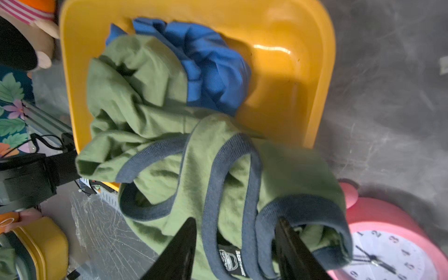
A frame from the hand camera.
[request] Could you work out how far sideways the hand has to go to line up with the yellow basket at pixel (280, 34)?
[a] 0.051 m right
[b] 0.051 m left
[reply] [a]
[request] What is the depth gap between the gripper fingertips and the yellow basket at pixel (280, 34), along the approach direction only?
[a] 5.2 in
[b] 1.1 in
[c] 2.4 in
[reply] [a]
